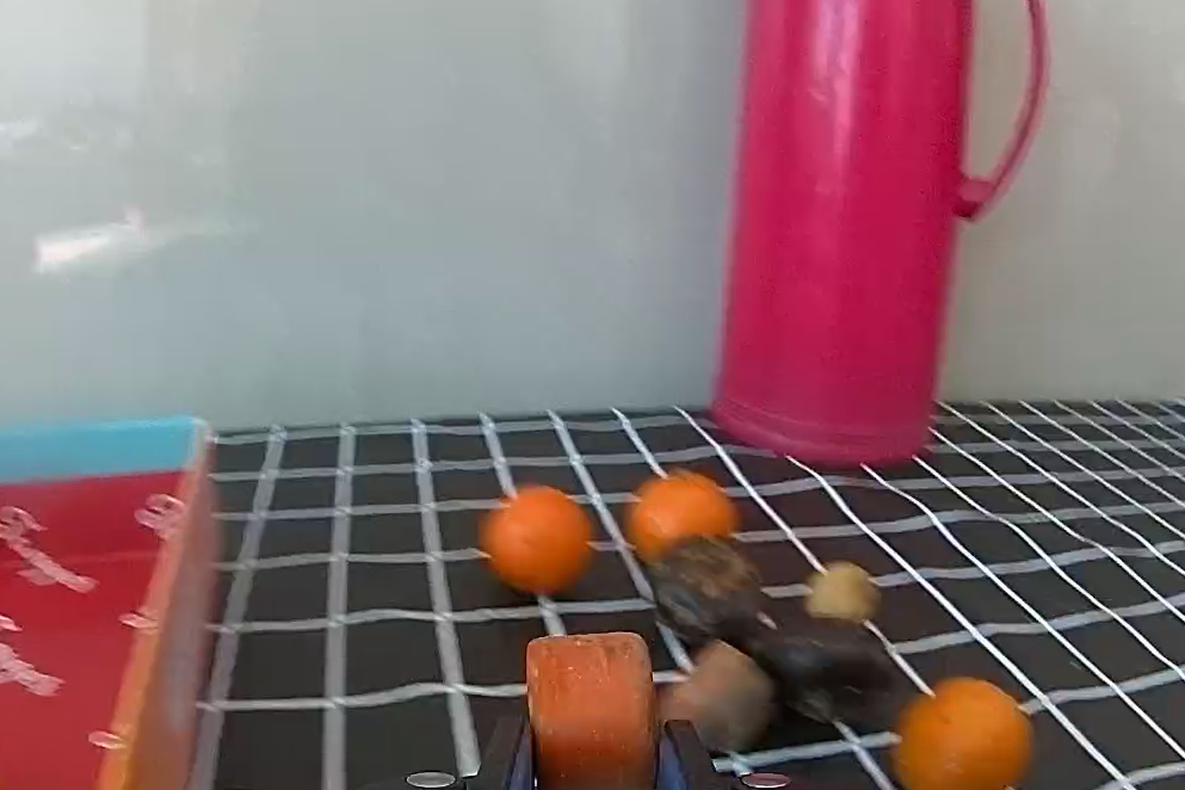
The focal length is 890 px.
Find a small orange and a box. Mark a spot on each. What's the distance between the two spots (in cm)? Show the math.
Small orange: pixel (679, 502), depth ~ 33.9 cm
Box: pixel (16, 588), depth ~ 30.2 cm
Offset across the image ~ 26.6 cm
Depth offset = 33.9 - 30.2 = 3.7 cm
Straight-line distance = sqrt(offset across the image**2 + depth offset**2) = sqrt(26.6**2 + 3.7**2) = 26.9 cm
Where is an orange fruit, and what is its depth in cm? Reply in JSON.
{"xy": [964, 734], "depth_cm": 21.8}
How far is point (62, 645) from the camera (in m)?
0.274
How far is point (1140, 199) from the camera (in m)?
0.579
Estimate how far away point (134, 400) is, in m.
0.485
